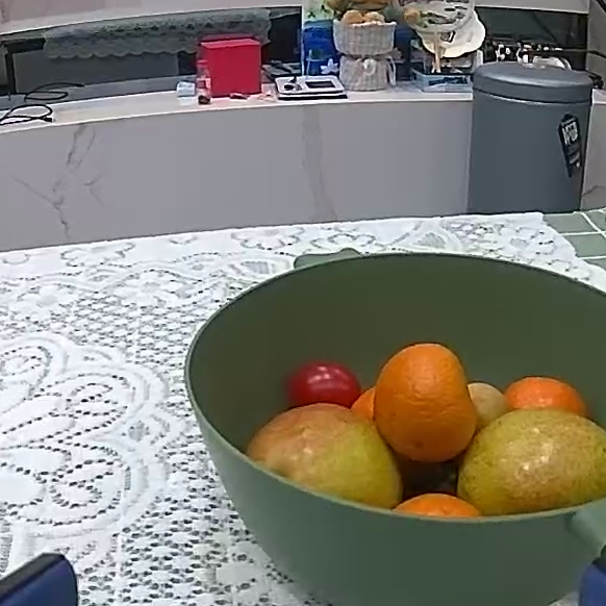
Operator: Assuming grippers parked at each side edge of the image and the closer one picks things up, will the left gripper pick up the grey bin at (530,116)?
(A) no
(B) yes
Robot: A
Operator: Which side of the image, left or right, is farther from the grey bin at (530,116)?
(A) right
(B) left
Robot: B
